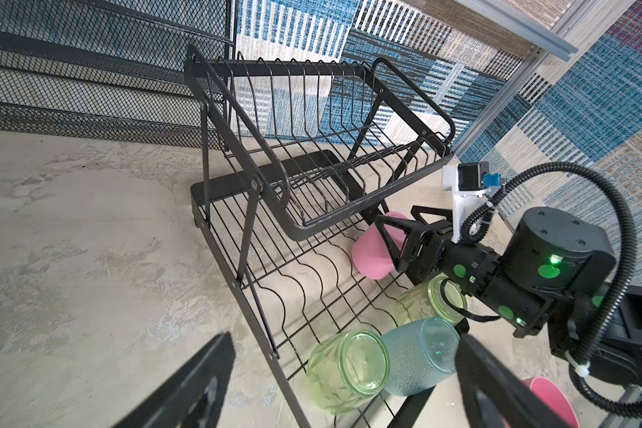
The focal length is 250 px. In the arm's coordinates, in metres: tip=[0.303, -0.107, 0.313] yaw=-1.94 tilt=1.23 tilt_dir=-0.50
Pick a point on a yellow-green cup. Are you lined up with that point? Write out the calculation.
Yellow-green cup: pixel (346, 370)
Spot straight below the gripper: (253, 417)
Error right in the picture ≈ 0.076 m
Error up in the picture ≈ 0.031 m
Picture right, in the arm's axes = (cos(yaw), sin(yaw)) = (cos(-1.94), sin(-1.94)) = (-0.361, -0.933)
Picture up, in the arm's axes = (-sin(yaw), cos(yaw)) = (0.933, -0.361)
Move = error right × picture right + error up × picture up = 0.076 × (-0.361, -0.933) + 0.031 × (0.933, -0.361) = (0.001, -0.082) m
Target = tip + move = (0.303, -0.107) + (0.001, -0.082) = (0.304, -0.189) m
Length of the move = √(0.001² + (-0.082)²) = 0.082 m
Lined up (within 0.02 m)? 0.082 ≥ 0.02, so no
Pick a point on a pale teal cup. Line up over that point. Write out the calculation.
Pale teal cup: pixel (416, 352)
Spot straight below the gripper: (253, 417)
Error right in the picture ≈ 0.160 m
Error up in the picture ≈ 0.050 m
Picture right, in the arm's axes = (cos(yaw), sin(yaw)) = (cos(-1.94), sin(-1.94)) = (-0.361, -0.933)
Picture up, in the arm's axes = (-sin(yaw), cos(yaw)) = (0.933, -0.361)
Move = error right × picture right + error up × picture up = 0.160 × (-0.361, -0.933) + 0.050 × (0.933, -0.361) = (-0.011, -0.167) m
Target = tip + move = (0.303, -0.107) + (-0.011, -0.167) = (0.292, -0.274) m
Length of the move = √((-0.011)² + (-0.167)²) = 0.167 m
Already lined up (within 0.02 m)? 0.167 ≥ 0.02, so no
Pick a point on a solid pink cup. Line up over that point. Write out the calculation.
Solid pink cup: pixel (370, 254)
Spot straight below the gripper: (253, 417)
Error right in the picture ≈ 0.133 m
Error up in the picture ≈ 0.196 m
Picture right, in the arm's axes = (cos(yaw), sin(yaw)) = (cos(-1.94), sin(-1.94)) = (-0.361, -0.933)
Picture up, in the arm's axes = (-sin(yaw), cos(yaw)) = (0.933, -0.361)
Move = error right × picture right + error up × picture up = 0.133 × (-0.361, -0.933) + 0.196 × (0.933, -0.361) = (0.135, -0.195) m
Target = tip + move = (0.303, -0.107) + (0.135, -0.195) = (0.438, -0.302) m
Length of the move = √(0.135² + (-0.195)²) = 0.237 m
Already lined up (within 0.02 m)? 0.237 ≥ 0.02, so no
